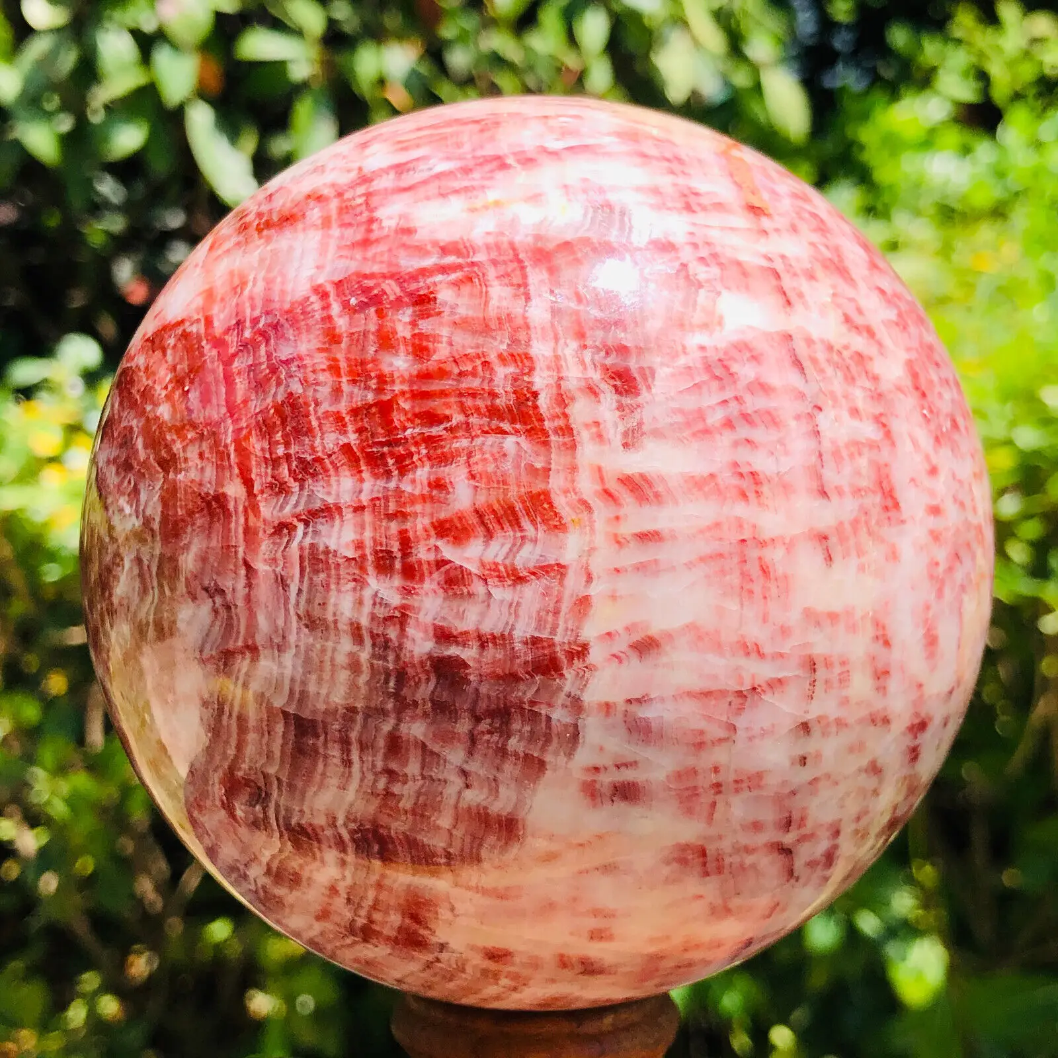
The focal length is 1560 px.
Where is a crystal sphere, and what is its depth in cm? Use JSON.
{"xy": [533, 555], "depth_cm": 28.1}
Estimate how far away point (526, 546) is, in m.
0.28
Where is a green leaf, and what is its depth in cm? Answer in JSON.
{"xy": [217, 155], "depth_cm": 49.5}
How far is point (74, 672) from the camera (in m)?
0.51
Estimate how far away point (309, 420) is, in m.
0.29
